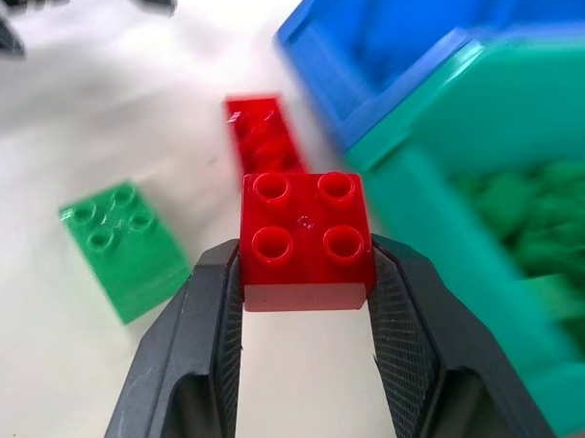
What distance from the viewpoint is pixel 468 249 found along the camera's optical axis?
0.124 meters

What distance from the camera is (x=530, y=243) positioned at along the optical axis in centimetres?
15.8

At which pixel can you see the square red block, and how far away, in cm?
(305, 239), 9.2 cm

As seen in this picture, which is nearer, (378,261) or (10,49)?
(378,261)

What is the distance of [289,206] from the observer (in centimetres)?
9.6

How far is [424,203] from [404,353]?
8.3 centimetres

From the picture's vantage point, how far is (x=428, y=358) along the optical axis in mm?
59

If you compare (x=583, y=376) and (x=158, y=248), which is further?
(x=158, y=248)

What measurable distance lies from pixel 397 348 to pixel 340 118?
0.449ft

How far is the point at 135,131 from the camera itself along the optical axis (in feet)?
0.723

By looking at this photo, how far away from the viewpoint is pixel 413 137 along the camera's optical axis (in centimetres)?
15.8

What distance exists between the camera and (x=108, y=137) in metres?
0.214

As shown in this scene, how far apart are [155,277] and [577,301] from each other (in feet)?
0.525

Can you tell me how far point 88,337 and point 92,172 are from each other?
0.092 meters

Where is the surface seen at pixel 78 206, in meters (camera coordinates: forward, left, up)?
(0.155, 0.089, 0.005)

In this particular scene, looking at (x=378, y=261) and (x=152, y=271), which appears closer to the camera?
(x=378, y=261)

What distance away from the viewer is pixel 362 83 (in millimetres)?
189

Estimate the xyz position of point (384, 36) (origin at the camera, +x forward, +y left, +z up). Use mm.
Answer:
(246, -60, 119)
